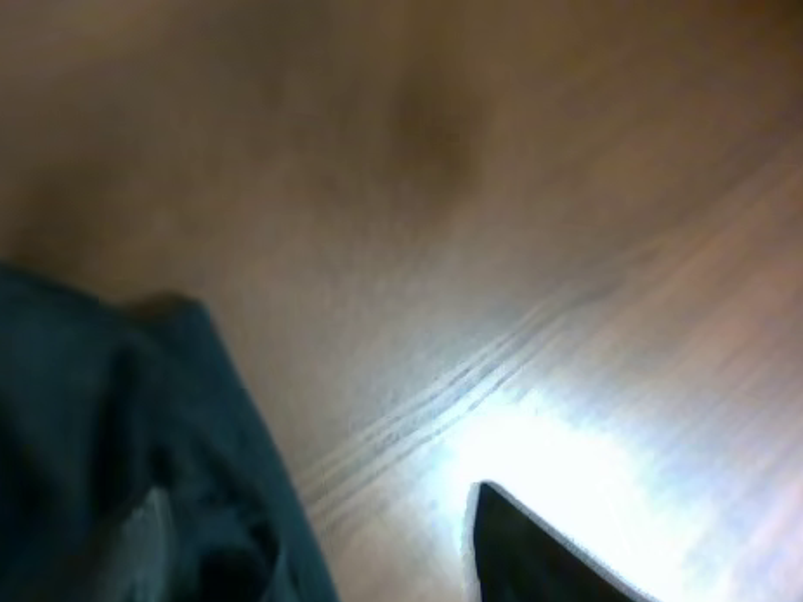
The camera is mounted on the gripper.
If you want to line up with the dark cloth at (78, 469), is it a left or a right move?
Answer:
left
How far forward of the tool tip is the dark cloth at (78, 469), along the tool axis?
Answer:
about 121mm
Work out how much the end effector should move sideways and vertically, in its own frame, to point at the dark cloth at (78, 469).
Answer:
left: 107mm, then down: 98mm
